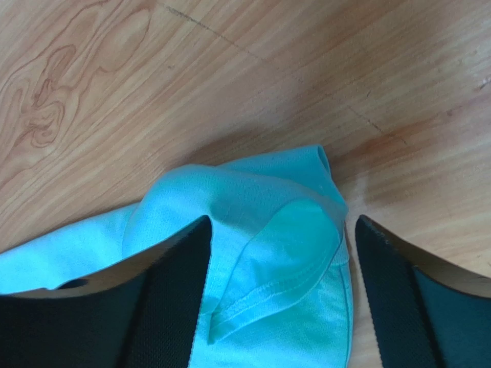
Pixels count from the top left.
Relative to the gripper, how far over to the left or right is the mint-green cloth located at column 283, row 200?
0.1 cm left
